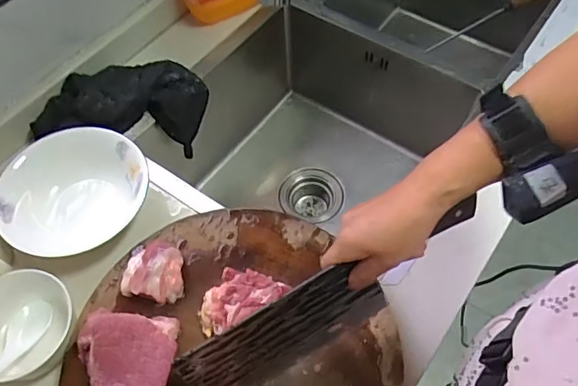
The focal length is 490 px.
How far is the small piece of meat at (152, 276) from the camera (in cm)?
52.6
